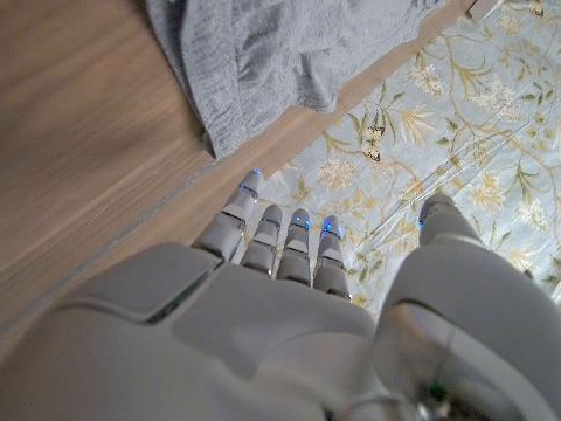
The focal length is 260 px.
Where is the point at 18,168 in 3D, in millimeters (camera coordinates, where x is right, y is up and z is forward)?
(-138, 20, 164)

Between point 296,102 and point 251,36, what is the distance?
146 millimetres

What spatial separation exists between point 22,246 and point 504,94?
950 millimetres

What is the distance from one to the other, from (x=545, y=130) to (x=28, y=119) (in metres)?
0.985

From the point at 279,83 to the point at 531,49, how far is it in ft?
2.884

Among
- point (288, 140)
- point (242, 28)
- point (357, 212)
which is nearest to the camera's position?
point (242, 28)

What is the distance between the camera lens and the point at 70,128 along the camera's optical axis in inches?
6.48

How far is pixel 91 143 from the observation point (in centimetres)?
18.4

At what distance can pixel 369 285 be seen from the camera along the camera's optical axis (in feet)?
1.867

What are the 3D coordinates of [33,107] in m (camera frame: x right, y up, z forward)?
(-0.114, 0.044, 0.143)

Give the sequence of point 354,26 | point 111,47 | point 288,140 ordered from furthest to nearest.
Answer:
point 288,140 → point 354,26 → point 111,47

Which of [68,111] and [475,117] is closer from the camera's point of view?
[68,111]

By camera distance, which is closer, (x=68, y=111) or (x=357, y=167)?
(x=68, y=111)

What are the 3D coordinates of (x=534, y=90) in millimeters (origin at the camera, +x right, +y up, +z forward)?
(708, 310, 637)

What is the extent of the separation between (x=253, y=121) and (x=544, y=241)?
79.6 centimetres

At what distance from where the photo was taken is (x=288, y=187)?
59.6 cm

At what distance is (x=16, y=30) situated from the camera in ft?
0.380

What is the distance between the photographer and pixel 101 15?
12.9 cm

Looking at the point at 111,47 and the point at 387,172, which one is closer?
the point at 111,47

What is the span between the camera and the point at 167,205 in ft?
1.116

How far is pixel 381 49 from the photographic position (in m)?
0.391

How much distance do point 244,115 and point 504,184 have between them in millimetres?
708

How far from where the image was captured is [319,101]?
0.314 meters
